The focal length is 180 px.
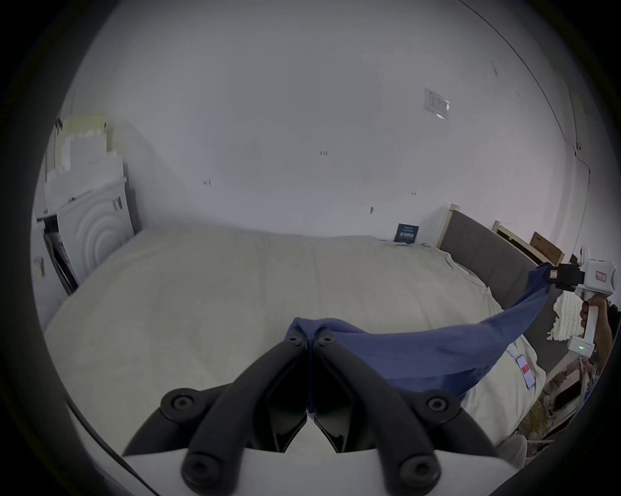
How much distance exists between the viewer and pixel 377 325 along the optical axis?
0.52 meters

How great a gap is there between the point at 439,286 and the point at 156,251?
1.34m

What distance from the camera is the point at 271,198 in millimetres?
981

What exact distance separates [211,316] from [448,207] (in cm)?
151.4

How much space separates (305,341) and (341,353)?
2.3 centimetres

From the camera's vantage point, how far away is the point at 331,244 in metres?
0.97

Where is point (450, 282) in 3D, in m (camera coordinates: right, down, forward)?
(0.694, 0.171, 0.734)

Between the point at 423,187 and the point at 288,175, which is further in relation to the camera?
the point at 423,187

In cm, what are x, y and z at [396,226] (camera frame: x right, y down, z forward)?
(56.2, -14.3, 112.3)

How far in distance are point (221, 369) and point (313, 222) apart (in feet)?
2.89

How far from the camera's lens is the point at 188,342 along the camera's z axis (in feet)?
1.22

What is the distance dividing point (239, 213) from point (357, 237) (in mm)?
719

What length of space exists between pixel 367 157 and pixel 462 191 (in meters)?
0.82

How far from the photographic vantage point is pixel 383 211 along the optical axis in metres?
1.07

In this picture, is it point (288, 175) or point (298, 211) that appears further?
point (298, 211)

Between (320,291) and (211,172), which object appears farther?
(211,172)

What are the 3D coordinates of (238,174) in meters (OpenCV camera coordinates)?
(-0.396, -0.404, 0.899)

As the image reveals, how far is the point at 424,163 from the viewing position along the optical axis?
0.92m

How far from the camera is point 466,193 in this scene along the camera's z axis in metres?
1.02

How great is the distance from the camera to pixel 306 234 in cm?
109.6

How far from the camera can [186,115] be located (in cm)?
68.3
